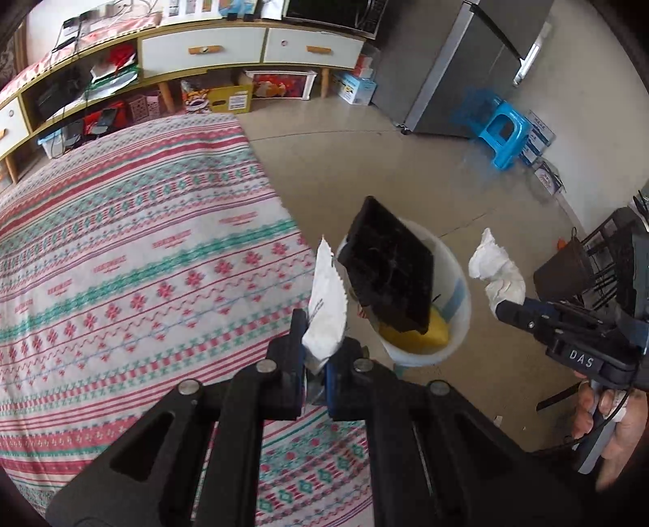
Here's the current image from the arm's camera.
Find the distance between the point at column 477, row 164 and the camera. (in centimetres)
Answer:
Maybe 125.6 cm.
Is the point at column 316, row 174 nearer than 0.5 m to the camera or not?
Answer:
nope
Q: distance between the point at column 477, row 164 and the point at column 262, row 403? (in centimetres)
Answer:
Straight line: 170.6 cm.
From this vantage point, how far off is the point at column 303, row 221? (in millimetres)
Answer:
Somewhere near 669 mm.
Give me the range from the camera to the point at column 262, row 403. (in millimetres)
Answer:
Estimated at 63 mm.
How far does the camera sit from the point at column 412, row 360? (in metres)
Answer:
Depth: 0.212 m.
